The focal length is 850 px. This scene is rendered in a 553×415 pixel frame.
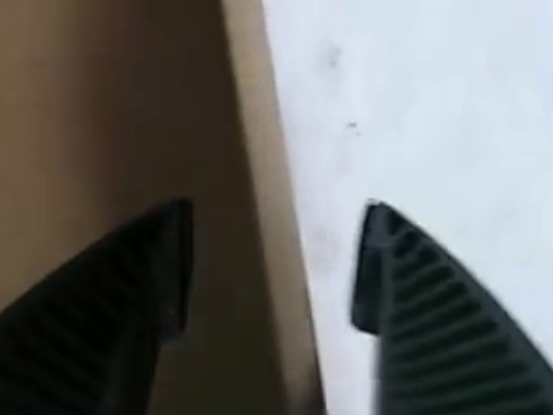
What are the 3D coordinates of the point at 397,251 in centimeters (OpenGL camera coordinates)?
(1.8, -0.6, -12.8)

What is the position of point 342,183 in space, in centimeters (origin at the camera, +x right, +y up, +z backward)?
(1.3, 0.5, -17.0)

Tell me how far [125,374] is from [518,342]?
48 millimetres

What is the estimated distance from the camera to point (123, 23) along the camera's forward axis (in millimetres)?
166

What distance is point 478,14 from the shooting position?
168mm

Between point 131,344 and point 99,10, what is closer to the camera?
point 131,344

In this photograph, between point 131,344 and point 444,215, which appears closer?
point 131,344

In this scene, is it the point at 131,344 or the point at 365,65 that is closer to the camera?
the point at 131,344

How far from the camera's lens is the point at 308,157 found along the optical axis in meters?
0.169

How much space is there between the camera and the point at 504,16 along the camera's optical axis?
168mm

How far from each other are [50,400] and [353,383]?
8.6 cm

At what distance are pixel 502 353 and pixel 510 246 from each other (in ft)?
0.223

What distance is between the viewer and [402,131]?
0.169 m

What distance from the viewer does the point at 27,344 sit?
10.5 cm

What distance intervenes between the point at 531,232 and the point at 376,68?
44 millimetres

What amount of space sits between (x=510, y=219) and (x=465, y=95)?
26mm

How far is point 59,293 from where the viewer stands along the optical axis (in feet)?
0.378

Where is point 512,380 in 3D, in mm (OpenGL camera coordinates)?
(27, -20, -101)

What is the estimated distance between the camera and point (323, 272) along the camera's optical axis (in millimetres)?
171

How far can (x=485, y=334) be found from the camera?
0.358 ft
